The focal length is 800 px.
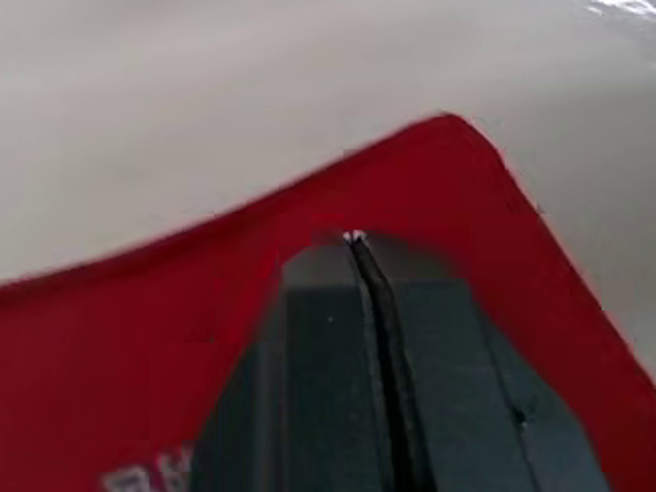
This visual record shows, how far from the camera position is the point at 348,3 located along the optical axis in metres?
0.258

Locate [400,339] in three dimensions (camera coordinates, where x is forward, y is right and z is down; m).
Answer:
(0.070, 0.006, 0.008)

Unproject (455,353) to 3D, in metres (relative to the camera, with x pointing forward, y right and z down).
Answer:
(0.069, 0.011, 0.009)

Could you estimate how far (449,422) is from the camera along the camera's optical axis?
0.210 ft

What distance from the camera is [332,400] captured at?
6.5 centimetres

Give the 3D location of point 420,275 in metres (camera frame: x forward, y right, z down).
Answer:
(0.078, 0.009, 0.003)

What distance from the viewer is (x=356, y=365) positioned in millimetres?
68

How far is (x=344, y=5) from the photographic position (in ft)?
0.844

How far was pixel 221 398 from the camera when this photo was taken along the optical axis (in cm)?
7.1

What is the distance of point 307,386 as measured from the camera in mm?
66

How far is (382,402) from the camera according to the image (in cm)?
6.7

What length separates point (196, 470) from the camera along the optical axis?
66 mm
